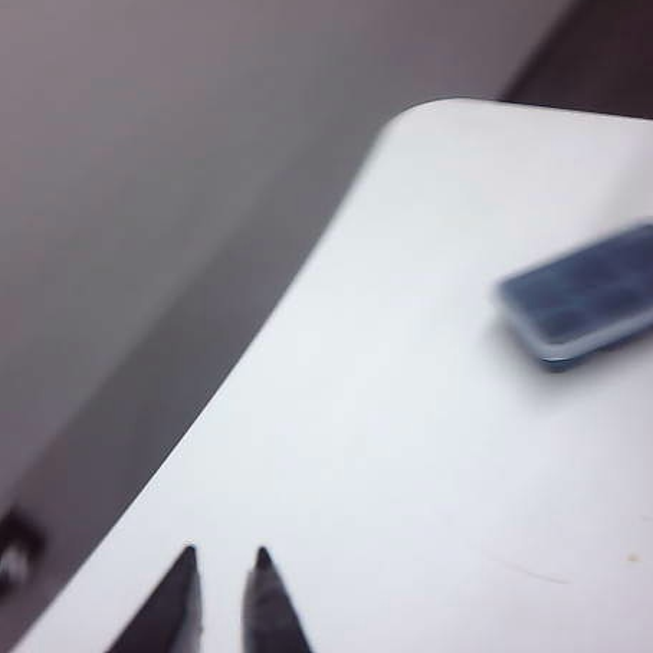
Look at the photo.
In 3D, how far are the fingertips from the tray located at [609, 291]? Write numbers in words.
Three hundred fifty-one millimetres.
